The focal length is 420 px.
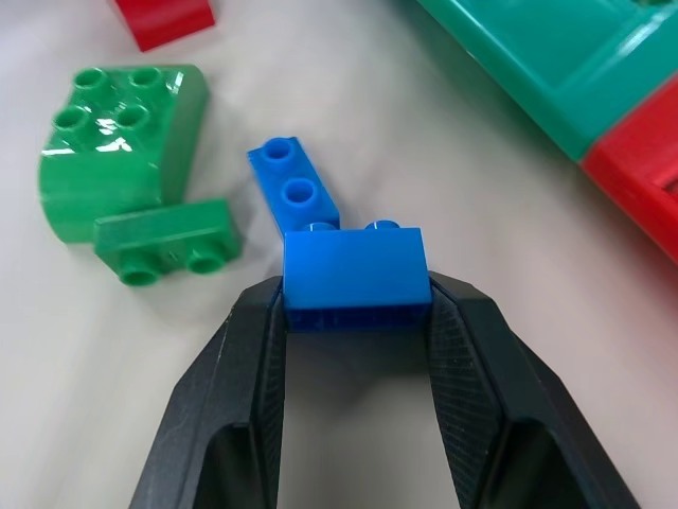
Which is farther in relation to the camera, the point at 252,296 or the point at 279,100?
the point at 279,100

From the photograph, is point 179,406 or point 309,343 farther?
point 309,343

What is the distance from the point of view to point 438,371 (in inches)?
3.21

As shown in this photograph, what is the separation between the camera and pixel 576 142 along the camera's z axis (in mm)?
101

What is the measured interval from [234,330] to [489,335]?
0.04 meters

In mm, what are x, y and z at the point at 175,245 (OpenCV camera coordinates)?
(-38, -2, 101)

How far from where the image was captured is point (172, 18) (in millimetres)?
148

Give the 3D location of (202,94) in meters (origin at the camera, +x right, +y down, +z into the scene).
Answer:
(-0.043, -0.052, 0.137)

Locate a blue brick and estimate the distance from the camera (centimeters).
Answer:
[357, 274], 8.6 centimeters

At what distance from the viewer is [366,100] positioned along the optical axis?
14.1 centimetres

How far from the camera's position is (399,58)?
0.15 metres

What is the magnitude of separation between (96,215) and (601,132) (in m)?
0.12

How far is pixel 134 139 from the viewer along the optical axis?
0.358ft

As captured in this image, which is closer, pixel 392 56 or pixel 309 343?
pixel 309 343

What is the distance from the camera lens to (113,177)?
10.5 cm

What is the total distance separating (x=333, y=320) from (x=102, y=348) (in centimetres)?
6.4

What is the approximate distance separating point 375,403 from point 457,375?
0.099ft

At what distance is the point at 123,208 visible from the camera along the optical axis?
4.17 inches
